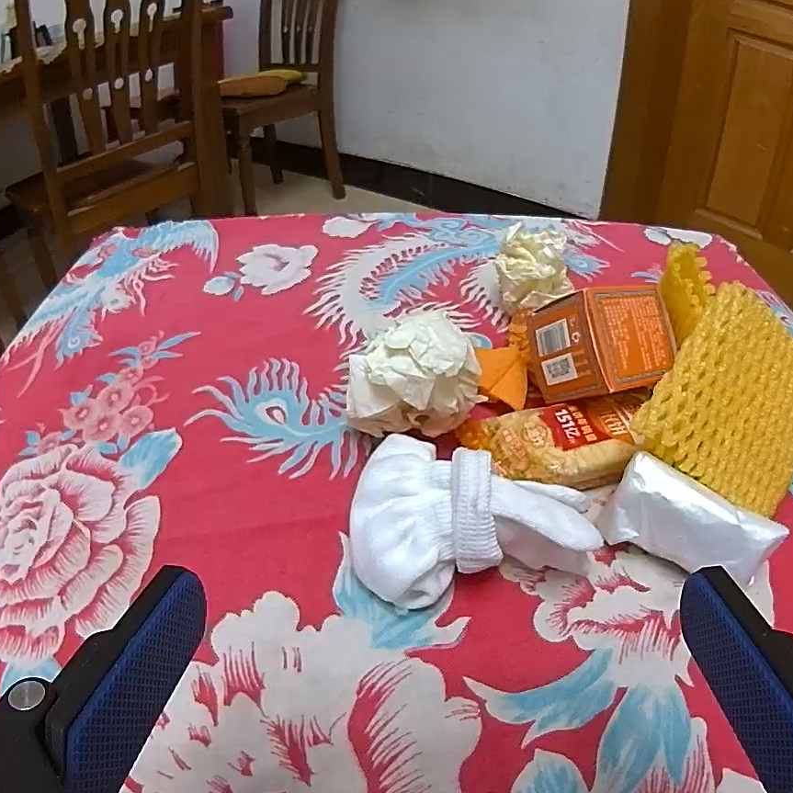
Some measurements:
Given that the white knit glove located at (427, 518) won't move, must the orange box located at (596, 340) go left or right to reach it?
left
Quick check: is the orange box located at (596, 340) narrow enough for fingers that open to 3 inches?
Yes
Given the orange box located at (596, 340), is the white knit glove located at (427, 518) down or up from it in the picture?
down
